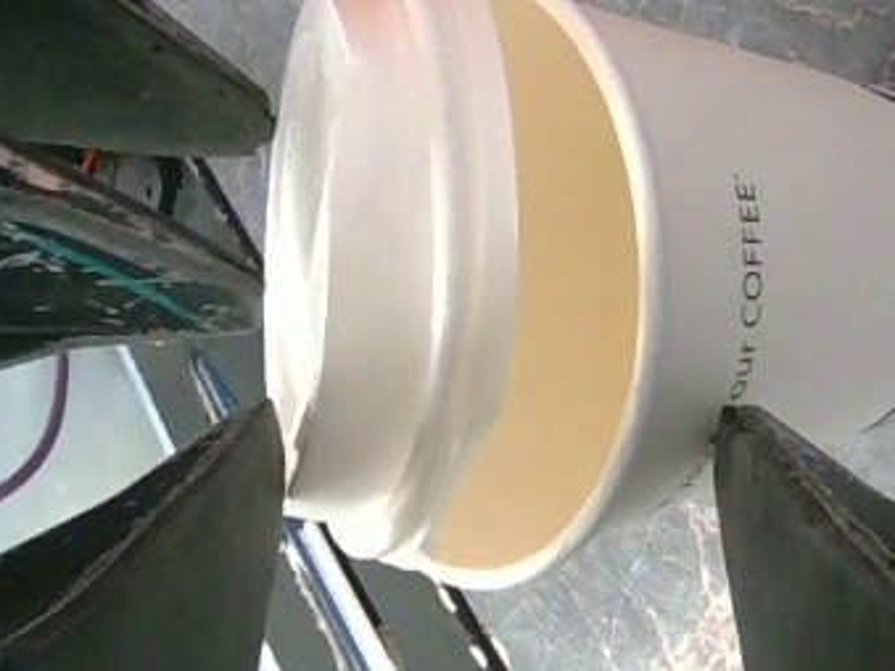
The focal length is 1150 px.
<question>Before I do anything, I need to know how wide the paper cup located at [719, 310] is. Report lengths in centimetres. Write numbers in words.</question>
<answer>eleven centimetres</answer>
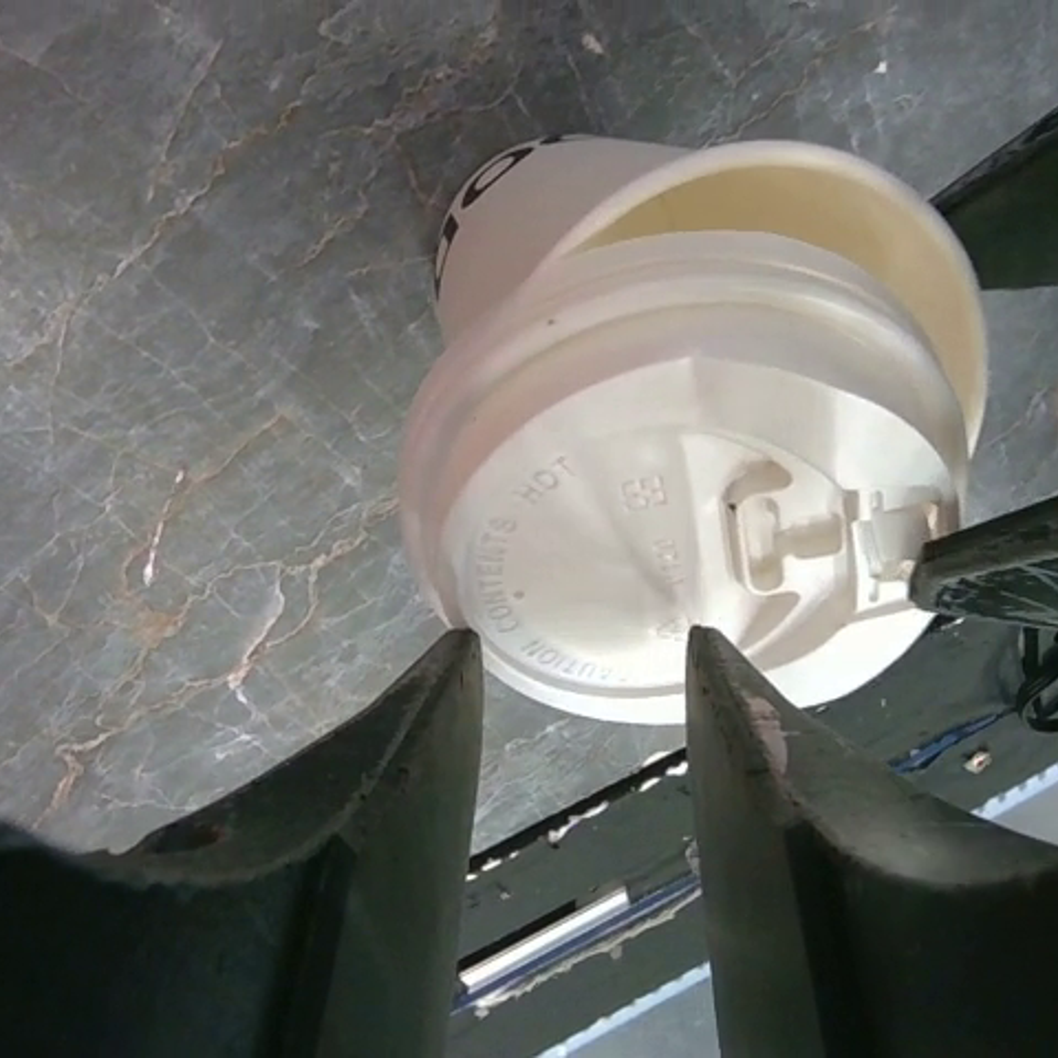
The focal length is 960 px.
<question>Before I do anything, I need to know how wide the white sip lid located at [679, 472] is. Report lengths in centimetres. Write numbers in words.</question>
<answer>eight centimetres</answer>
